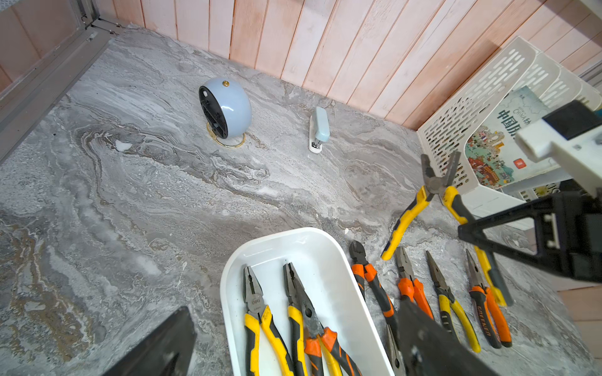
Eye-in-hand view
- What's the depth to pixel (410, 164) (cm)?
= 55.5
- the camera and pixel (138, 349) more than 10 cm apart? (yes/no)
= No.
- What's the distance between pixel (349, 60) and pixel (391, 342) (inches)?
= 21.8
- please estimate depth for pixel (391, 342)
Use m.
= 0.304
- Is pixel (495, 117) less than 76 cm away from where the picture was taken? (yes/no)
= Yes.
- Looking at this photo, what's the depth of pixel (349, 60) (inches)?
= 20.5
